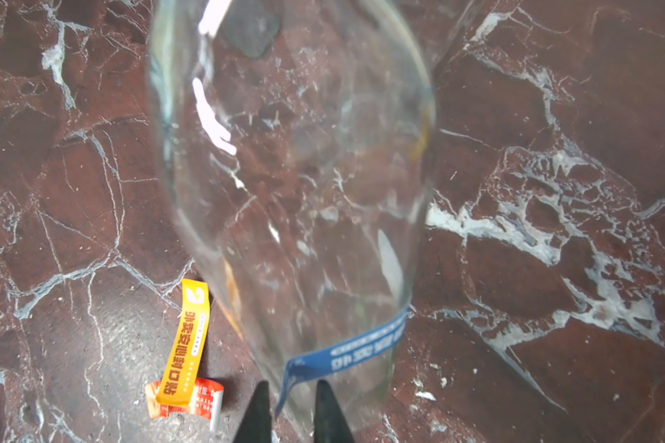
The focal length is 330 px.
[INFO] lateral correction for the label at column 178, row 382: Left by 7.3 cm.
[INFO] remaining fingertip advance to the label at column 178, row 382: 7.8 cm.
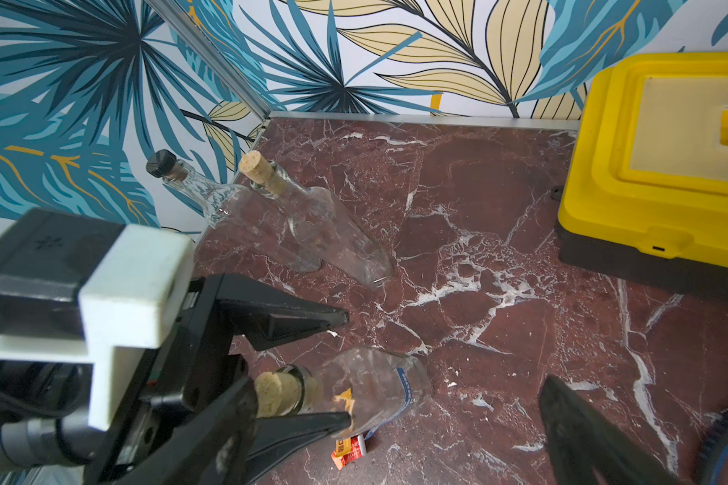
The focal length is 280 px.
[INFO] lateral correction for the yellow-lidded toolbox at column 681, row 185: Right by 21.2 cm.
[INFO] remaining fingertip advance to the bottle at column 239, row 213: 26.9 cm.
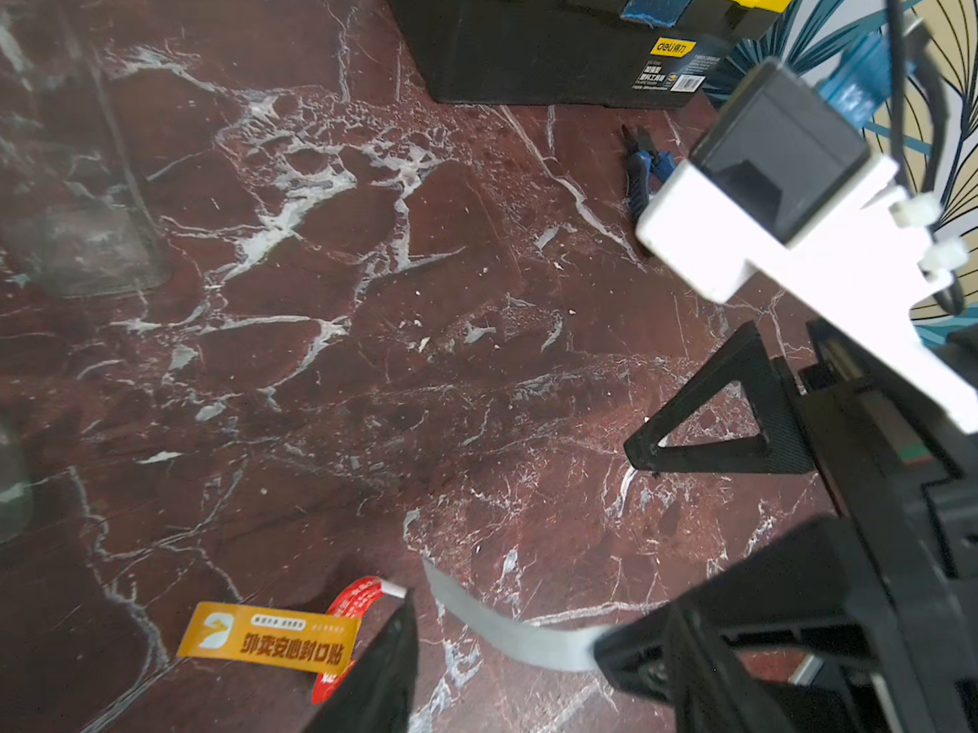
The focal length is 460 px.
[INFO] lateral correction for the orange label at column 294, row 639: Left by 11.4 cm.
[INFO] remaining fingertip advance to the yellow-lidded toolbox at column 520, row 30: 35.4 cm.
